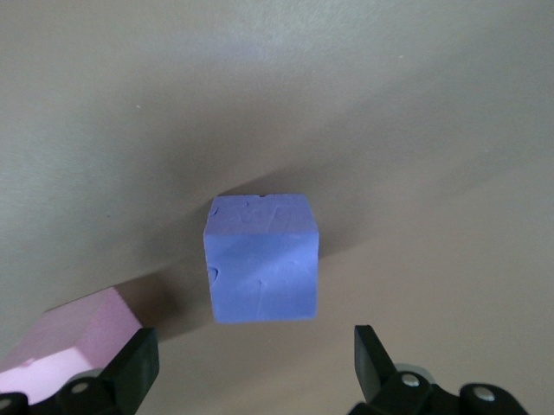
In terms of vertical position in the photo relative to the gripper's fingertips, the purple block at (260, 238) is further up.
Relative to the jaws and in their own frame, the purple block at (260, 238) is 0.001 metres to the right, 0.042 metres up and 0.021 metres forward.
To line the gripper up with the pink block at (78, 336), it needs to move 0.116 metres to the left.
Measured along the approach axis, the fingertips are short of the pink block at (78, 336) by 0.045 metres.
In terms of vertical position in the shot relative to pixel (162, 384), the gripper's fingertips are further up.
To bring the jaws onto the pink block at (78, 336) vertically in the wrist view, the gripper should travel 0.027 metres down.
